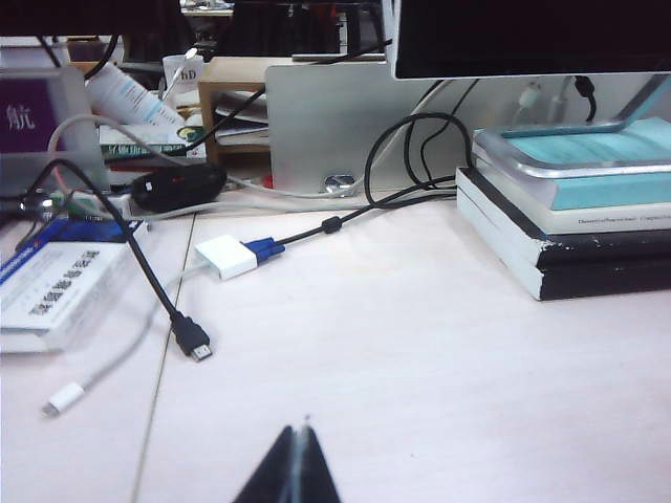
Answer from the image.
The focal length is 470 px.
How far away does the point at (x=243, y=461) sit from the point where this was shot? 29.1 centimeters.
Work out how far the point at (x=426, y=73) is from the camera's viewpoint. 41.3 centimeters.
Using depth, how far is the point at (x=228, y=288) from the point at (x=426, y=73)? 26.3 centimeters.
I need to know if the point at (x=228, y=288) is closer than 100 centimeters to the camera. Yes.
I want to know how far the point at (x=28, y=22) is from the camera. 58.0 centimeters.
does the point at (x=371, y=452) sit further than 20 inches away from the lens No.
